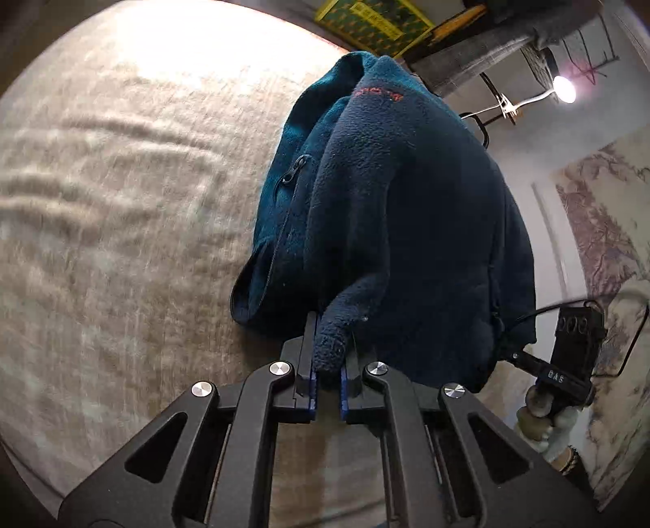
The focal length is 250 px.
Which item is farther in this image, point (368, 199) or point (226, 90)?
point (226, 90)

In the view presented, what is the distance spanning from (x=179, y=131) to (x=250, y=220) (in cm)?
8.4

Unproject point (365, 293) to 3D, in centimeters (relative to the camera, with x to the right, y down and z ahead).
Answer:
(1.4, 1.4, 9.2)

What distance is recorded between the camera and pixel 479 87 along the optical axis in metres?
1.065

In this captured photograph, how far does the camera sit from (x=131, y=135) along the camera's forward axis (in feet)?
0.362

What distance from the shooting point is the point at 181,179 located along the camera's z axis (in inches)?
4.92

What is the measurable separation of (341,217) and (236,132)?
0.117 m

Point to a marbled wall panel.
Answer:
(601, 227)

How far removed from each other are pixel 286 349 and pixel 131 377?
0.271 ft

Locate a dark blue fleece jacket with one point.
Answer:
(406, 227)

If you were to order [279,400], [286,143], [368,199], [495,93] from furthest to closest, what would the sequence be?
[495,93] → [286,143] → [368,199] → [279,400]

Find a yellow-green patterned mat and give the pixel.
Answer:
[374, 20]

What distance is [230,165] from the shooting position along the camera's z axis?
0.144 m

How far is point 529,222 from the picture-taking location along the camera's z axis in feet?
3.363

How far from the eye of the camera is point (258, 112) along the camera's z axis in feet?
0.562

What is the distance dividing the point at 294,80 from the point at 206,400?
278 mm

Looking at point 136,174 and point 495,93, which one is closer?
point 136,174

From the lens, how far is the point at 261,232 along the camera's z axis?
135mm

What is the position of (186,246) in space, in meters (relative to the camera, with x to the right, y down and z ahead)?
(-0.076, -0.004, 0.119)

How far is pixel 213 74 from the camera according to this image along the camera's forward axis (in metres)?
0.159
